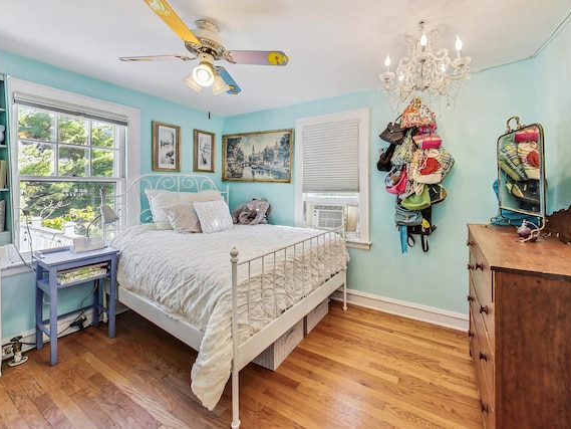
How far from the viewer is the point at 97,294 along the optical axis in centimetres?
260

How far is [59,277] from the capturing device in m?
2.11

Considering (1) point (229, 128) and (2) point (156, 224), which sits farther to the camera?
(1) point (229, 128)

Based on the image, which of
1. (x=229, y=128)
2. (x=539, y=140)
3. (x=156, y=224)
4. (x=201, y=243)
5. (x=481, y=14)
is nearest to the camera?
(x=539, y=140)

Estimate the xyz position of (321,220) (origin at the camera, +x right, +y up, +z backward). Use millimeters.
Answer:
(459, -76, -3259)

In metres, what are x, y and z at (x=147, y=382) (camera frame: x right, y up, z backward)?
(-0.94, -1.15, -1.82)

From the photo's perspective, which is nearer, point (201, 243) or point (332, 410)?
point (332, 410)

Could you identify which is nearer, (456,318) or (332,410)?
(332,410)

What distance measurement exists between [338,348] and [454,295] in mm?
1261

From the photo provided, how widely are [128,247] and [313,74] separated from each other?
2302 mm

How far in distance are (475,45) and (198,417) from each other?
10.3 feet

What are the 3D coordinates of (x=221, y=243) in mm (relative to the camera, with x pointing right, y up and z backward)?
(-546, -251, -2268)

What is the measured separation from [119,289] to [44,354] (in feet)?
2.25

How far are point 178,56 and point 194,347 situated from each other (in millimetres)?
1830

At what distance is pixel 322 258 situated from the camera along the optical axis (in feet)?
7.86

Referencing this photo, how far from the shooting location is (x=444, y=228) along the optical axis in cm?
251

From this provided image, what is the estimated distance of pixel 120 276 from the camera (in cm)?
234

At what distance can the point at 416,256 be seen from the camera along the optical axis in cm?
264

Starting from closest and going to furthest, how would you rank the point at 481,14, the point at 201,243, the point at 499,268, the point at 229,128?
the point at 499,268, the point at 481,14, the point at 201,243, the point at 229,128

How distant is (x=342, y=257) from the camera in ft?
9.07

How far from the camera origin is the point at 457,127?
240 cm

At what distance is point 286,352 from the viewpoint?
2.08 m

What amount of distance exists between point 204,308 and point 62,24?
82.4 inches
